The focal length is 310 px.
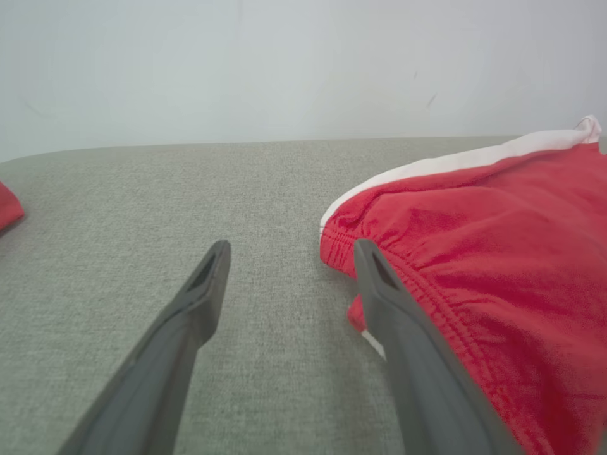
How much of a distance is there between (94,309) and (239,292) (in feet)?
0.251

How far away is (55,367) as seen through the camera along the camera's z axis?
129 mm

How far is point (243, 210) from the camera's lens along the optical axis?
217 mm

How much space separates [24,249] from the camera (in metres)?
0.190

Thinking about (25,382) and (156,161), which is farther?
(156,161)

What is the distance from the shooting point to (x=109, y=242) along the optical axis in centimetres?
19.2

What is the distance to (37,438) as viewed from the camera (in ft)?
0.353

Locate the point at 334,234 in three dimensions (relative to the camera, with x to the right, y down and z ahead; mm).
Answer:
(16, 4, 158)

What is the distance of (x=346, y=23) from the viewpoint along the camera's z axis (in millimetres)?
416

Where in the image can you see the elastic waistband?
(429, 292)

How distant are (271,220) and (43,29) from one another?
17.58 inches

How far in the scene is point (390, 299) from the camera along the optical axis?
81mm

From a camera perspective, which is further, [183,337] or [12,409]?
[12,409]

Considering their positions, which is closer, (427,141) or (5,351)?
(5,351)

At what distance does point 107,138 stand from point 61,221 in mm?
318

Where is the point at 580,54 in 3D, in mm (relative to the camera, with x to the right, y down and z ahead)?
(410, -257, 460)

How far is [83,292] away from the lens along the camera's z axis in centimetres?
16.1

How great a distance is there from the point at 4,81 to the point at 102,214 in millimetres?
394
